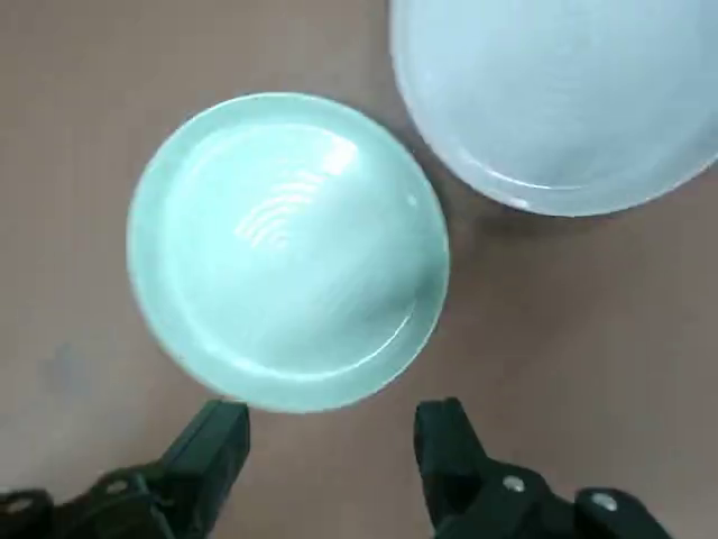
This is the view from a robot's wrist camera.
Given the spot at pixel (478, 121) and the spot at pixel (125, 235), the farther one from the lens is the spot at pixel (125, 235).
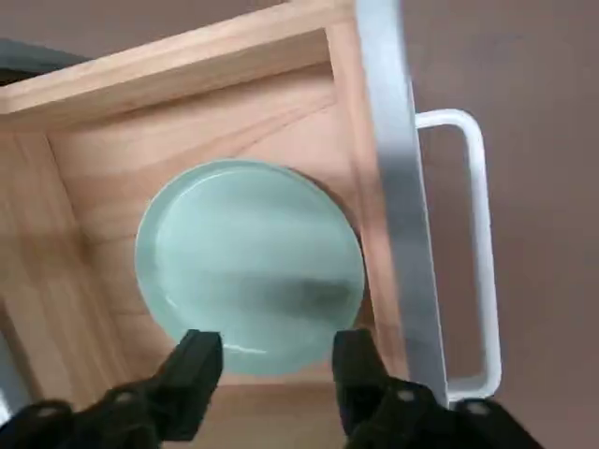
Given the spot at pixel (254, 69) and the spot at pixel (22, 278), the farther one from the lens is the spot at pixel (22, 278).
